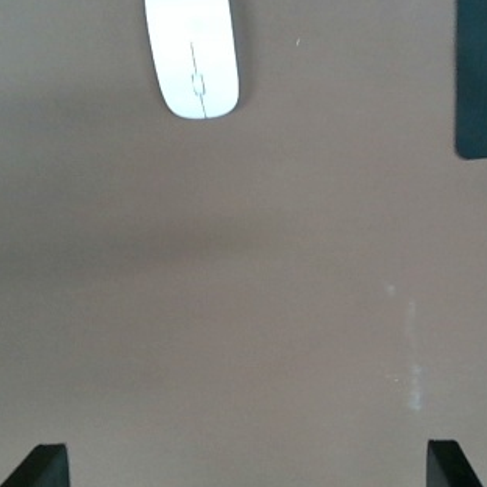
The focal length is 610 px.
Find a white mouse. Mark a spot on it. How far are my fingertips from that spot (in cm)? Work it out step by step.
Where the fingertips would meet: pixel (251, 452), depth ≈ 16.4 cm
White mouse: pixel (188, 17), depth ≈ 42.2 cm
Forward = object depth - fingertip depth = 42.2 - 16.4 = 25.8 cm
Right of the fingertips ≈ -6.0 cm
Down from the fingertips ≈ -20.6 cm
Straight-line distance = sqrt(forward^2 + right^2 + down^2) = sqrt(25.8^2 + (-6.0)^2 + (-20.6)^2) = 33.6 cm
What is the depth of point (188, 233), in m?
0.496
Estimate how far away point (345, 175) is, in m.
0.478
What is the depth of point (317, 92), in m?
0.452
